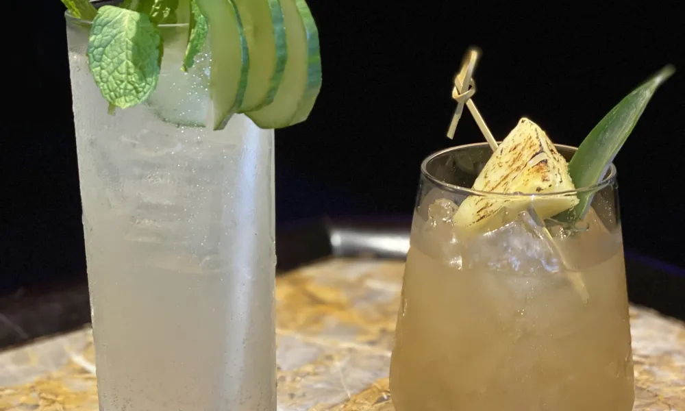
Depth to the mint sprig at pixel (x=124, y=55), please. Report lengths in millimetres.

389 mm

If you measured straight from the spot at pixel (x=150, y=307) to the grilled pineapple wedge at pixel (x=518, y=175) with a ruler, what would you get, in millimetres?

145 mm

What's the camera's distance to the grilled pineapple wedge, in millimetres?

419 mm

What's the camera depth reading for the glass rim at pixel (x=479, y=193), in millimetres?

417 mm

